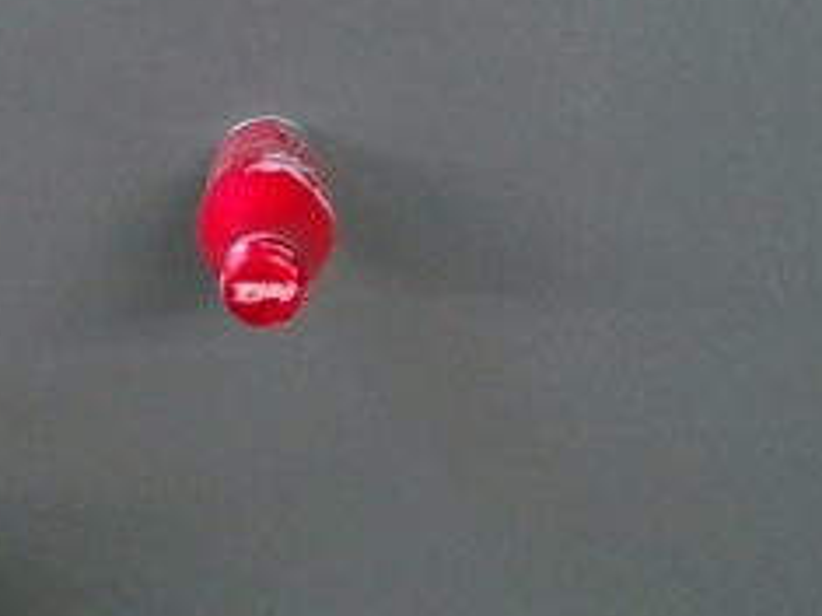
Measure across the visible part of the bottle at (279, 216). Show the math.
Real size ~ 4.8 cm
Opposite edges: (202, 242), (328, 200)
Apparent size = sqrt((328 - 202)**2 + (242 - 200)**2) = 133 px
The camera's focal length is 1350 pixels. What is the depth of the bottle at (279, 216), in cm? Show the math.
Depth = focal length * real size / apparent size = 1350 * 4.8 / 133 = 48.7 cm
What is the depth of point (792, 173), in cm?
61.6
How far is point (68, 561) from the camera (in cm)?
65.8
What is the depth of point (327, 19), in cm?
59.8
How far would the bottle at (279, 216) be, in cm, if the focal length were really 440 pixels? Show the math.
Depth = focal length * real size / apparent size = 440 * 4.8 / 133 = 15.9 cm
